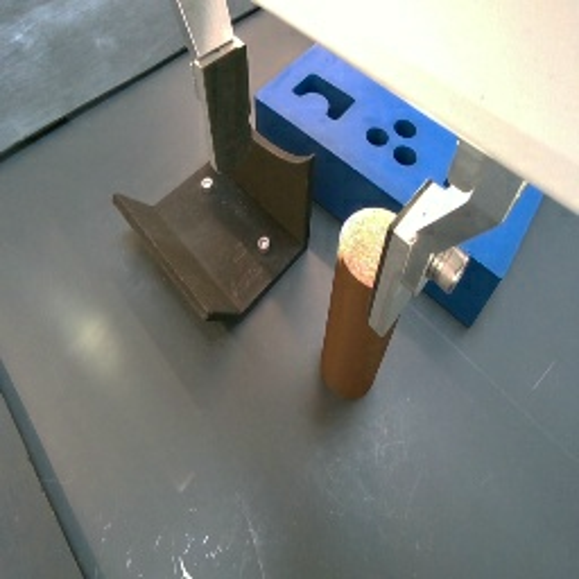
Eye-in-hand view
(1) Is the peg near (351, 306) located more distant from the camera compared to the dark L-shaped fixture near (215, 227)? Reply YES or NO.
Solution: NO
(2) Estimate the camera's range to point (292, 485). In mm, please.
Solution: From the viewpoint of this photo, point (292, 485) is 222mm away.
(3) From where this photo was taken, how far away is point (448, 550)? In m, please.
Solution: Looking through the camera, point (448, 550) is about 0.207m away.
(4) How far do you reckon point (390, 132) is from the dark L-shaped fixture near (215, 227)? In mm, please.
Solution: Taking depth into account, point (390, 132) and the dark L-shaped fixture near (215, 227) are 158mm apart.
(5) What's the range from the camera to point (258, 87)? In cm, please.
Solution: Relative to the camera, point (258, 87) sits at a depth of 40.5cm.
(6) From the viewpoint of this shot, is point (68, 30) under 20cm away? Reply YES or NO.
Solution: NO
